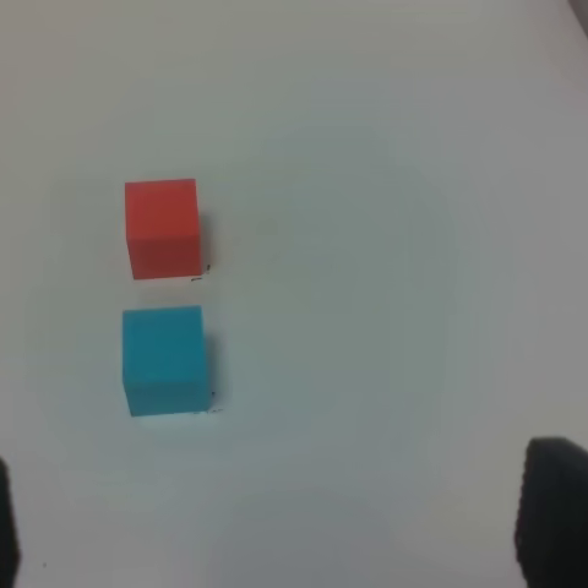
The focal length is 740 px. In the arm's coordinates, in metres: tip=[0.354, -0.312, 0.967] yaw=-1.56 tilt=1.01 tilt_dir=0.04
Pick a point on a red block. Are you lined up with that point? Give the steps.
Red block: at (163, 227)
Where the gripper would land, going straight down: below the picture
Gap right in the picture ~ -0.049 m
Gap up in the picture ~ 0.221 m
Picture right, in the arm's axes = (cos(yaw), sin(yaw)) = (cos(-1.56), sin(-1.56)) = (0.011, -1.000)
Picture up, in the arm's axes = (-sin(yaw), cos(yaw)) = (1.000, 0.011)
Move = gap right * picture right + gap up * picture up = -0.049 * (0.011, -1.000) + 0.221 * (1.000, 0.011) = (0.220, 0.051) m
Target = tip + move = (0.354, -0.312) + (0.220, 0.051) = (0.574, -0.261) m
Distance to move = sqrt(0.220**2 + 0.051**2) = 0.226 m
Lined up (within 0.02 m)? 0.226 >= 0.02, so no
